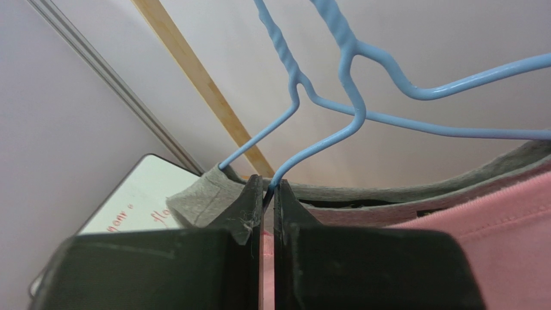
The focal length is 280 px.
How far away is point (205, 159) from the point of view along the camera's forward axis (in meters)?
0.912

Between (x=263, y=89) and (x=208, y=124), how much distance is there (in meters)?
0.253

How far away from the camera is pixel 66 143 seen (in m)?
0.691

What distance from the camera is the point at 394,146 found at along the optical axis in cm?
48.9

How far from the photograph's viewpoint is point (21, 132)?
2.048ft

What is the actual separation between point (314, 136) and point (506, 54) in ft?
1.056

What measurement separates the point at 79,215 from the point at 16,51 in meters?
0.409

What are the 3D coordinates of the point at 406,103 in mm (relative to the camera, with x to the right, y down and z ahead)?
(207, -77, 423)

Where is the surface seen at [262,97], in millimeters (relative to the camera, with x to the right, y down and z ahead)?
(-18, -111, 548)

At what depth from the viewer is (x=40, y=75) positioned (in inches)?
25.34

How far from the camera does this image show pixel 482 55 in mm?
317

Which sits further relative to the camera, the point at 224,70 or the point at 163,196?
the point at 163,196

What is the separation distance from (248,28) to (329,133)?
0.239m

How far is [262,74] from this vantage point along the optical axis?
1.643 feet

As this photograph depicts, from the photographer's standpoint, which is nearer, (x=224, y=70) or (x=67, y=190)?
(x=224, y=70)

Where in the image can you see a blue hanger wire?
(357, 103)

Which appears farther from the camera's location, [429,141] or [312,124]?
[312,124]

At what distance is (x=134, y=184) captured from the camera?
0.757 m
